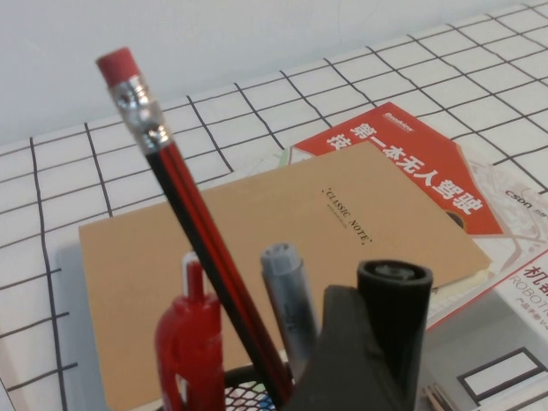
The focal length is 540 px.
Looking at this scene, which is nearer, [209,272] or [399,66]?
[209,272]

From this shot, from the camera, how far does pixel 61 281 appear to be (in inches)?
14.29

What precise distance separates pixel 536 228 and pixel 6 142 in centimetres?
44.2

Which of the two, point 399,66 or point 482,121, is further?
point 399,66

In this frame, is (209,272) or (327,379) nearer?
(327,379)

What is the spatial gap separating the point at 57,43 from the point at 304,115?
213 millimetres

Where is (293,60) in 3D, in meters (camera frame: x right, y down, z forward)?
(0.019, -0.144, 0.533)

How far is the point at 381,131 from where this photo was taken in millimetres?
410

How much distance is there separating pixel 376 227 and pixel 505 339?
0.092 metres

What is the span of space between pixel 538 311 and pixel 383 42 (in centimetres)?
34.2

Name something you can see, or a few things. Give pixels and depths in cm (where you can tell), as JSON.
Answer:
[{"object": "pen holder", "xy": [246, 383]}, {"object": "red-and-black pencil", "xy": [179, 207], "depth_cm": 11.5}, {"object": "black marker", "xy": [397, 295]}, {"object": "grey pen", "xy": [289, 295], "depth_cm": 12.5}, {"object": "red pen", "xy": [191, 348], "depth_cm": 12.4}]

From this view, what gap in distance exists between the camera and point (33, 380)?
12.06 inches

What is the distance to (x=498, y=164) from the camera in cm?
39.7

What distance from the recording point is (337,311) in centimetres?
9.8

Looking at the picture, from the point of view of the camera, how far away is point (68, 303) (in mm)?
347

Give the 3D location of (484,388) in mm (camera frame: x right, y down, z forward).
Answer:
(106, 92, 271)

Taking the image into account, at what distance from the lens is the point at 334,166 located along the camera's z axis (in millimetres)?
372

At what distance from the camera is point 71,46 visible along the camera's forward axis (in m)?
0.452
